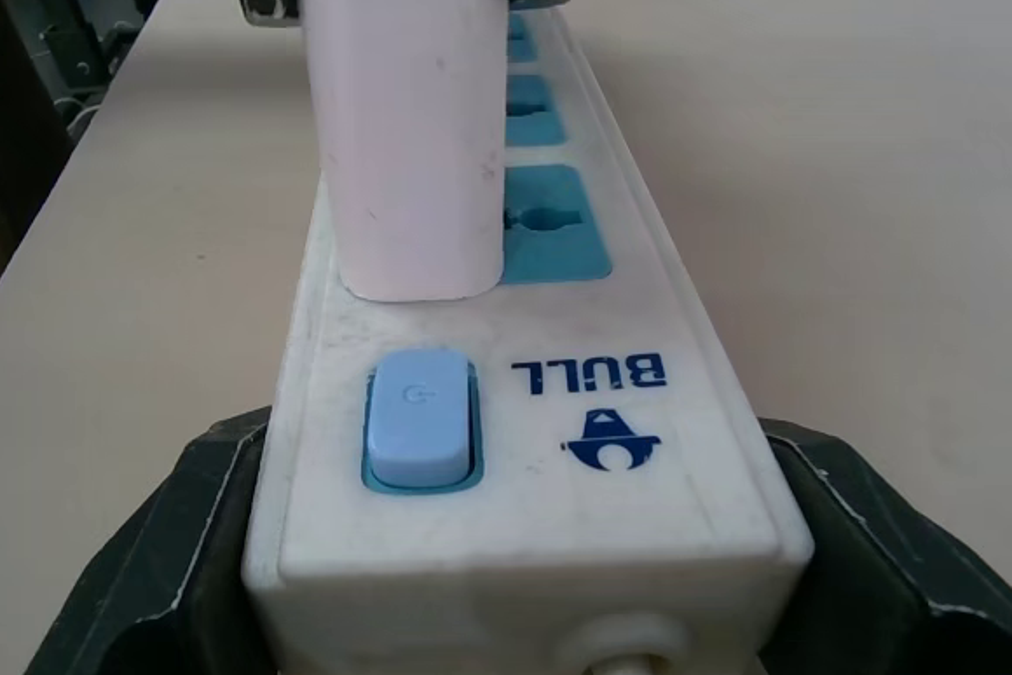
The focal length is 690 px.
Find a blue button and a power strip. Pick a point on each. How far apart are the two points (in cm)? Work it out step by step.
Blue button: at (416, 442), depth ≈ 7.0 cm
Power strip: at (630, 524), depth ≈ 6.6 cm
Offset across the image ≈ 2.2 cm
Depth offset = 7.0 - 6.6 = 0.4 cm
Straight-line distance = √(offset across the image² + depth offset²) = √(2.2² + 0.4²) = 2.2 cm
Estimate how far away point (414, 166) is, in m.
0.080
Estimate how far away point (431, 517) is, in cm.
6.8
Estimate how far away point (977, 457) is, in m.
0.120
